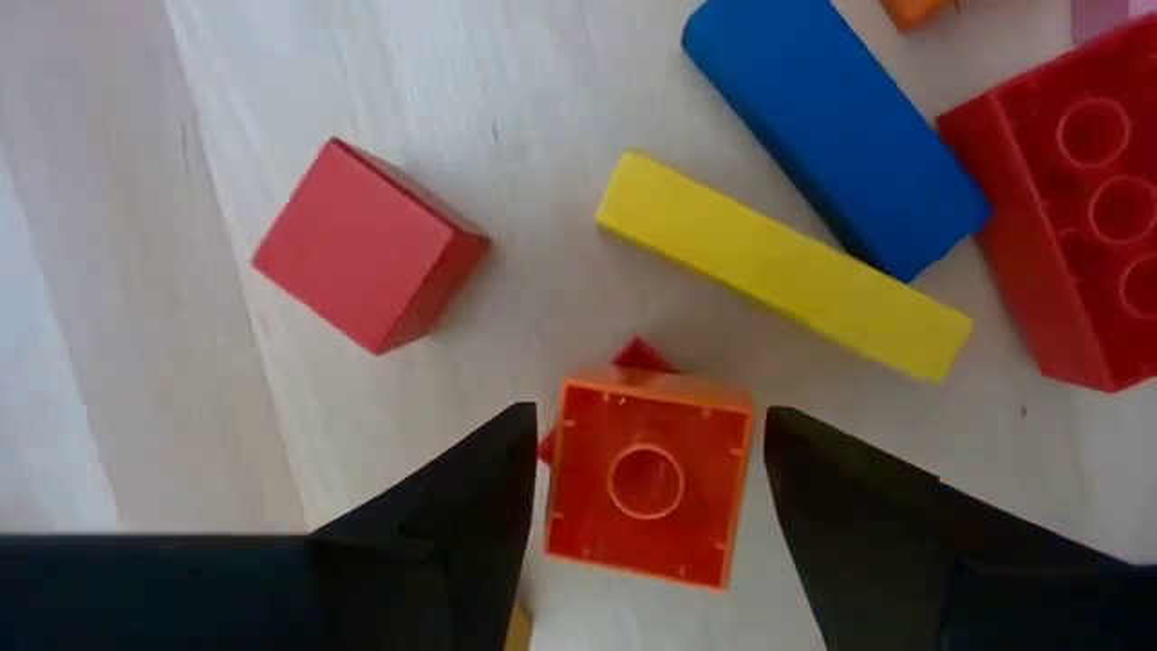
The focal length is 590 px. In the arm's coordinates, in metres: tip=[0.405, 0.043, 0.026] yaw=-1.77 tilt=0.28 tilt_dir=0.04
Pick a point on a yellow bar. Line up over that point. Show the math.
Yellow bar: at (664, 210)
Spot straight below the gripper: (637, 433)
Gap right in the picture ~ 0.005 m
Gap up in the picture ~ 0.042 m
Picture right, in the arm's axes = (cos(yaw), sin(yaw)) = (cos(-1.77), sin(-1.77)) = (-0.198, -0.980)
Picture up, in the arm's axes = (-sin(yaw), cos(yaw)) = (0.980, -0.198)
Move = gap right * picture right + gap up * picture up = 0.005 * (-0.198, -0.980) + 0.042 * (0.980, -0.198) = (0.040, -0.013) m
New position = tip + move = (0.405, 0.043) + (0.040, -0.013) = (0.445, 0.030) m
Length of the move = sqrt(0.040**2 + (-0.013)**2) = 0.042 m
Lined up already (within 0.02 m)? 0.042 >= 0.02, so no
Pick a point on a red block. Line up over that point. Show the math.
Red block: at (371, 250)
Spot straight below the gripper: (637, 433)
Gap right in the picture ~ -0.050 m
Gap up in the picture ~ 0.035 m
Picture right, in the arm's axes = (cos(yaw), sin(yaw)) = (cos(-1.77), sin(-1.77)) = (-0.198, -0.980)
Picture up, in the arm's axes = (-sin(yaw), cos(yaw)) = (0.980, -0.198)
Move = gap right * picture right + gap up * picture up = -0.050 * (-0.198, -0.980) + 0.035 * (0.980, -0.198) = (0.044, 0.042) m
New position = tip + move = (0.405, 0.043) + (0.044, 0.042) = (0.449, 0.085) m
Length of the move = sqrt(0.044**2 + 0.042**2) = 0.061 m
Lined up already (within 0.02 m)? 0.061 >= 0.02, so no
